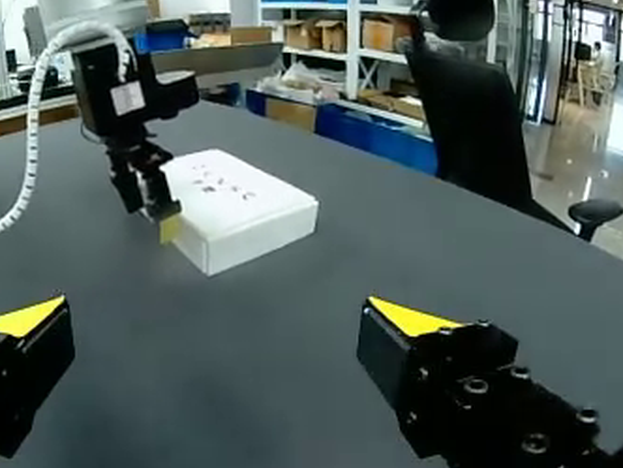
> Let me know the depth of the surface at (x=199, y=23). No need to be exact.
around 3.1 meters
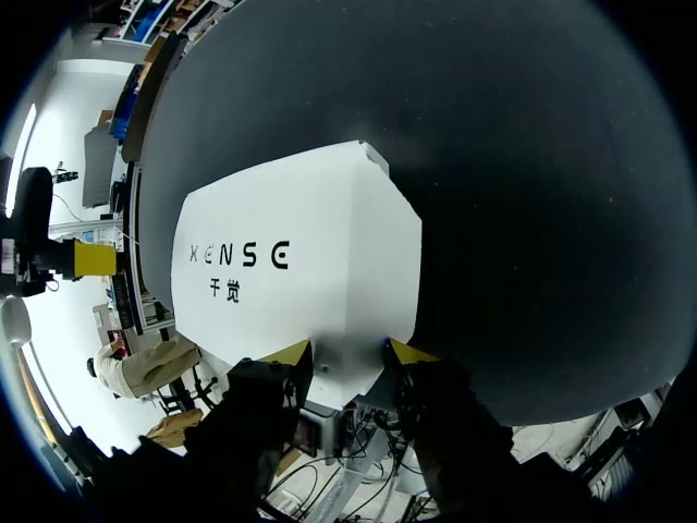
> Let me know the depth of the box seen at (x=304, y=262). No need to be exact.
around 0.1 meters
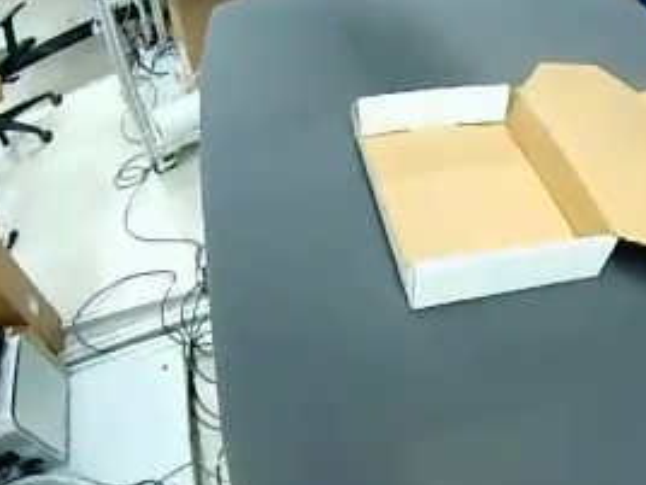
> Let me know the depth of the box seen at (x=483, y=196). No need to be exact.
around 0.4 meters
